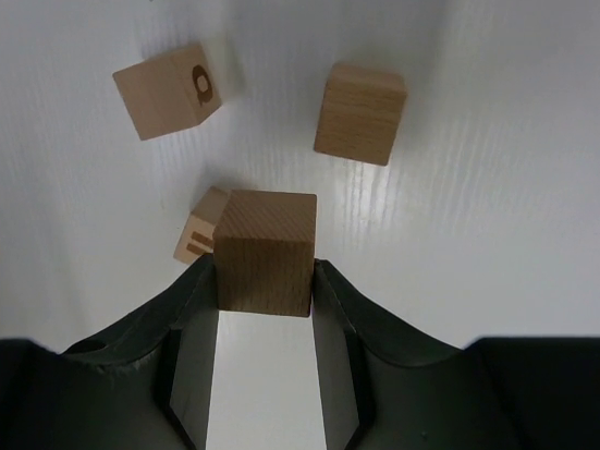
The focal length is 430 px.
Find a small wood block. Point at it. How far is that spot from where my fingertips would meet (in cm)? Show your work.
Where the fingertips would meet: at (262, 270), depth ≈ 14.9 cm
Small wood block: at (169, 94), depth ≈ 17.0 cm
Forward = object depth - fingertip depth = 17.0 - 14.9 = 2.1 cm
Right of the fingertips ≈ -3.7 cm
Down from the fingertips ≈ -6.7 cm
Distance = √(forward² + right² + down²) = √(2.1² + (-3.7)² + (-6.7)²) = 7.9 cm
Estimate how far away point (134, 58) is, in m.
0.197
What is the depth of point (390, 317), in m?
0.092
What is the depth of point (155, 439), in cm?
6.7
